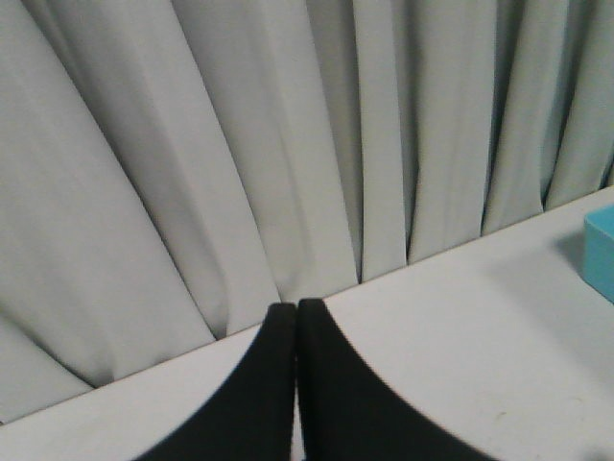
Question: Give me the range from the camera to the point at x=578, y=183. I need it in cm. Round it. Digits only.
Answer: 72

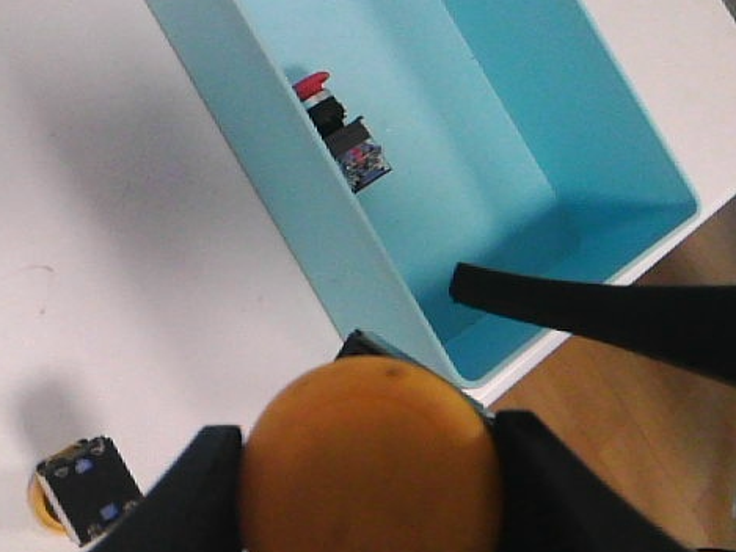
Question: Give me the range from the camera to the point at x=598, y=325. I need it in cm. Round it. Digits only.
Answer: 13

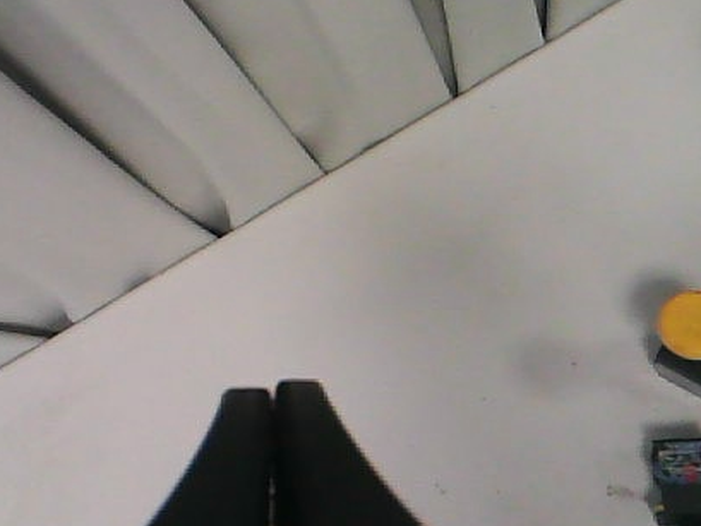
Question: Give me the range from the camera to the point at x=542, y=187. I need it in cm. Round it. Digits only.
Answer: 59

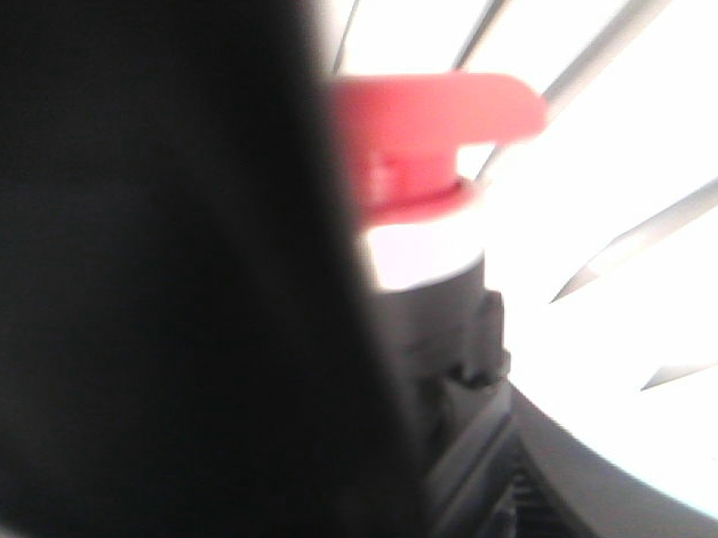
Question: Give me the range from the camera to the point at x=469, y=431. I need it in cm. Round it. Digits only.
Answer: 8

